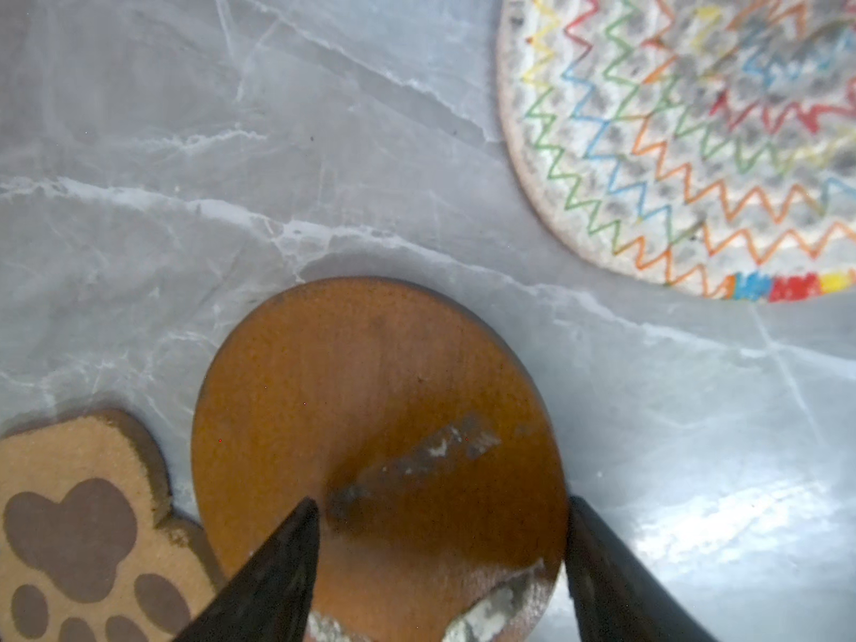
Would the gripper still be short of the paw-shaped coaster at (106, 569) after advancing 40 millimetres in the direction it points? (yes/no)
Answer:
no
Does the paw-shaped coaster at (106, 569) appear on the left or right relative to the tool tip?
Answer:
left
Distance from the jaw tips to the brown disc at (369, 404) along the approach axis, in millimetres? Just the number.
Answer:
12
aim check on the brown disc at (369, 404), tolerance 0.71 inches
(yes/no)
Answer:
no
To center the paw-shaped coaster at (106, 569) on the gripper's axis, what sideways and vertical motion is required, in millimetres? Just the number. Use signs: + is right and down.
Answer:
-119, 47
